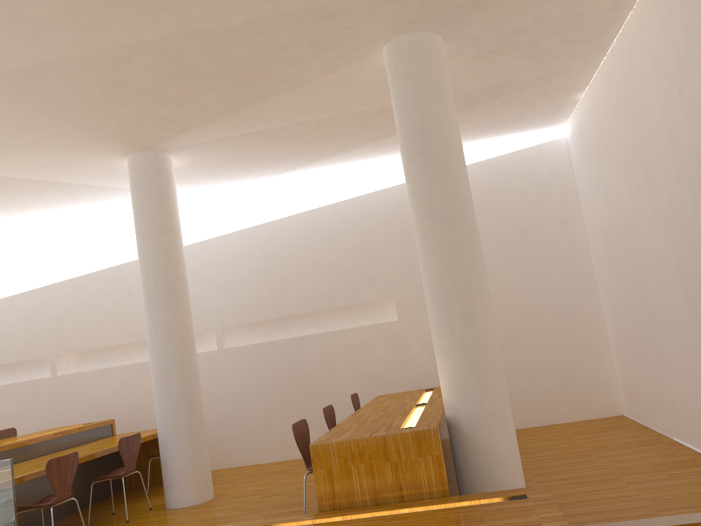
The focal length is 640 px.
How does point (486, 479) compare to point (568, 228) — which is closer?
point (486, 479)

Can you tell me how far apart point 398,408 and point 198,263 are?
3.74 m

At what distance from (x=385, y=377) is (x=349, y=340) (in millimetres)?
595

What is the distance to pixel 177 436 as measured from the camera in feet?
18.8

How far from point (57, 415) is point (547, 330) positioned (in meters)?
5.97

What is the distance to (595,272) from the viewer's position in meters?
7.05

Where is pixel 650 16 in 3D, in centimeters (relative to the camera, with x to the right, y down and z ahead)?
(195, -160, 419)

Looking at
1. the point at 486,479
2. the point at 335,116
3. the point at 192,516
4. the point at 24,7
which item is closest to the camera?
the point at 24,7

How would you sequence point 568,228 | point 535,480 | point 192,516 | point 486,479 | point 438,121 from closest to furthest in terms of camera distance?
point 486,479 < point 438,121 < point 535,480 < point 192,516 < point 568,228

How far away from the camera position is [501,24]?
4.43 metres

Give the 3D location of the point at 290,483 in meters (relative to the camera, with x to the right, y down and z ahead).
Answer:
(-0.56, 2.04, 5.98)

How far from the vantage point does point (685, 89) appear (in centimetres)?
384

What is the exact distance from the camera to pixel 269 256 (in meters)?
7.75

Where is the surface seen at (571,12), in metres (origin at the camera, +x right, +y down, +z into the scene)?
(1.51, -1.71, 4.40)

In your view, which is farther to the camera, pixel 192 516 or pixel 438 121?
pixel 192 516

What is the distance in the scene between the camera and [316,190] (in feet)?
25.8

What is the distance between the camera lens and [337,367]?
7460 millimetres

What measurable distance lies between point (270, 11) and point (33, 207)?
4800 mm

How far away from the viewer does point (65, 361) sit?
8.26m

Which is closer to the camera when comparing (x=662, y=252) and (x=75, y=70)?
(x=75, y=70)

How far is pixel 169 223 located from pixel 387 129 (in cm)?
230

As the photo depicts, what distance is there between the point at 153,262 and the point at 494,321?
129 inches

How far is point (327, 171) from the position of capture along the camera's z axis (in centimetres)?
758
